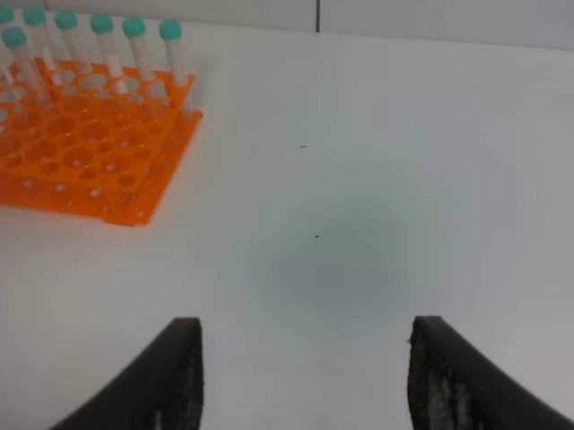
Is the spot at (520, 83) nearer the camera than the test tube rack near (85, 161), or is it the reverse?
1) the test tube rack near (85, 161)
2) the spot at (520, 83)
1
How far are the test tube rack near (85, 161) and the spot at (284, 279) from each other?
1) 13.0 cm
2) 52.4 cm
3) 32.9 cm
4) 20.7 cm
4
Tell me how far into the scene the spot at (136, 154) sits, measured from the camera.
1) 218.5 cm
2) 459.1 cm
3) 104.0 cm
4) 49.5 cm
4
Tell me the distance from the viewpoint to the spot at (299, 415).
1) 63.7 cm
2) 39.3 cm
2
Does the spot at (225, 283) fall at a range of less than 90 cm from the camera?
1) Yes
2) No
1
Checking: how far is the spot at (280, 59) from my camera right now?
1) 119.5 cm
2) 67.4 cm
2
